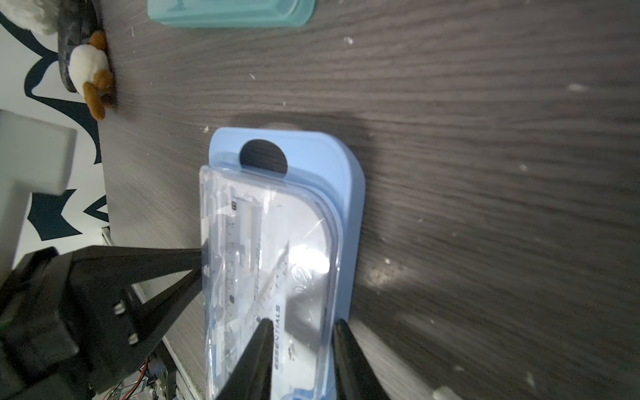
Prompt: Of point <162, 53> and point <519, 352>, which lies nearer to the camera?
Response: point <519, 352>

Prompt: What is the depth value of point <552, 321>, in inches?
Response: 2.5 inches

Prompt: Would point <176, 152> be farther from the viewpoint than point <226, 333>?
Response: yes

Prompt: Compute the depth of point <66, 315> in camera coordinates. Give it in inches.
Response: 4.0 inches

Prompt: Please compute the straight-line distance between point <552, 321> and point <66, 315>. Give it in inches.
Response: 7.2 inches

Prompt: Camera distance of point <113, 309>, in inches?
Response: 4.7 inches

